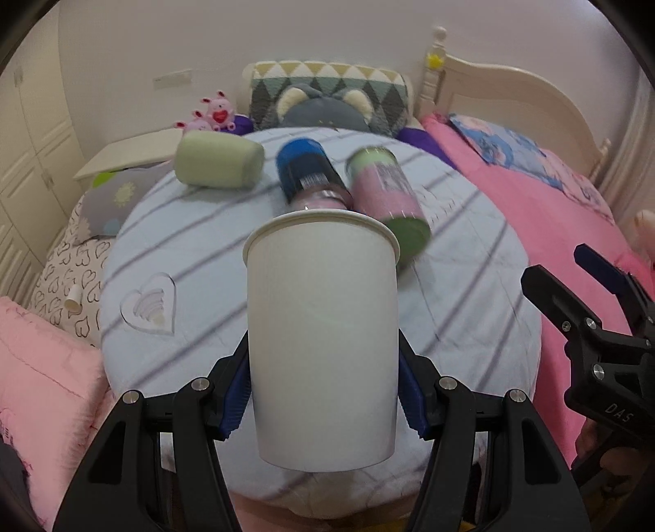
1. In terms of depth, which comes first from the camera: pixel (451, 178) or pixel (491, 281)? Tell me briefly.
Pixel (491, 281) is closest.
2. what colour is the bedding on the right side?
pink
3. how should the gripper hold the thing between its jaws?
gently, so it doesn't get crushed
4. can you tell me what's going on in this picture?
a black gripper is holding a white paper cup over a round white quilted surface with a few cylindrical items on it, in a bedroom with pink bedding and pillows around.
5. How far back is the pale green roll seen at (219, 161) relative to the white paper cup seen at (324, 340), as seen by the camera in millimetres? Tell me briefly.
By about 186mm.
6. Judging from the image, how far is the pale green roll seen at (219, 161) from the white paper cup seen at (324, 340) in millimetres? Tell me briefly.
Just about 268mm.
